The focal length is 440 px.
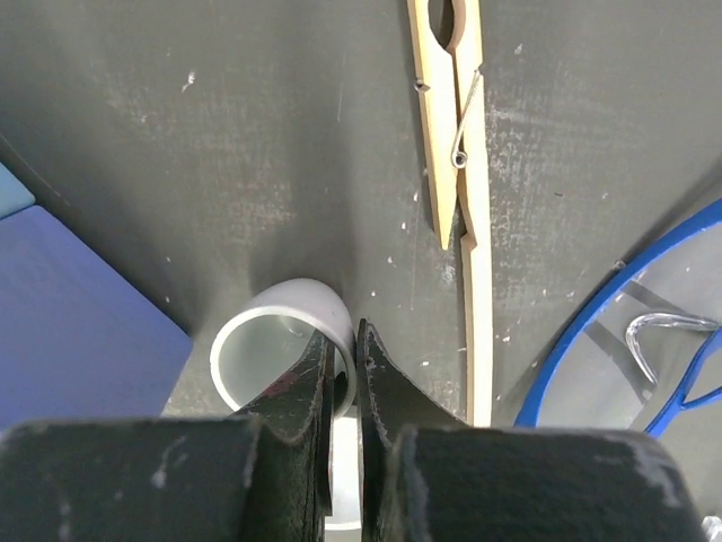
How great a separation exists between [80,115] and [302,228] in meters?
0.08

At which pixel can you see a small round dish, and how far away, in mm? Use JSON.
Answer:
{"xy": [265, 339], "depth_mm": 156}

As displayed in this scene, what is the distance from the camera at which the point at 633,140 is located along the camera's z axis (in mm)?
140

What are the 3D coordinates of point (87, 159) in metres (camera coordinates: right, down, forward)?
(-0.089, -0.037, 0.142)

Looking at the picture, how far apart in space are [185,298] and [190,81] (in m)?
0.08

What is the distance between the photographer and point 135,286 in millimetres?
162

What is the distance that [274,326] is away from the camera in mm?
160

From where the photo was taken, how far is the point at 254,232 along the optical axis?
15.3 cm

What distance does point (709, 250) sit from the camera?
155mm

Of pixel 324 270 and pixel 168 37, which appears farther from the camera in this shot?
pixel 324 270

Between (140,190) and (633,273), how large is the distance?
171 millimetres

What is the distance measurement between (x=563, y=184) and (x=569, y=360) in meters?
0.07

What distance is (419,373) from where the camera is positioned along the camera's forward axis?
179 mm

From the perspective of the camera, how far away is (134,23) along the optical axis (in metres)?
0.13

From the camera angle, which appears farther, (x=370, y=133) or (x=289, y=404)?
(x=370, y=133)

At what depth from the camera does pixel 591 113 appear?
0.449 ft

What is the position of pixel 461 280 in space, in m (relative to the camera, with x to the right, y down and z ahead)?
(0.037, 0.002, 0.162)

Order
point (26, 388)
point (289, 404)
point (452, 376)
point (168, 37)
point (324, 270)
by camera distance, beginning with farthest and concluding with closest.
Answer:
point (452, 376), point (324, 270), point (168, 37), point (26, 388), point (289, 404)
